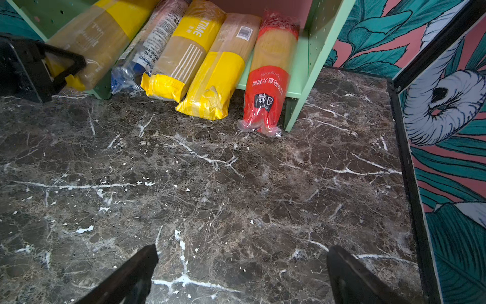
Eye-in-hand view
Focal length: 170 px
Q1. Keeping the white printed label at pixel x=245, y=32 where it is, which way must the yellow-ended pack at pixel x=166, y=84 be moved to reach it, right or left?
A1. Right

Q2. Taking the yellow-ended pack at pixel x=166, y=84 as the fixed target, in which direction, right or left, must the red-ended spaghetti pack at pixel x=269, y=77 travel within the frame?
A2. Left

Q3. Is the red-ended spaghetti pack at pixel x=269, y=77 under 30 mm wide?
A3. No

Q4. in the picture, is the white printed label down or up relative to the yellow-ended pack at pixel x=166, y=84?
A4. Up

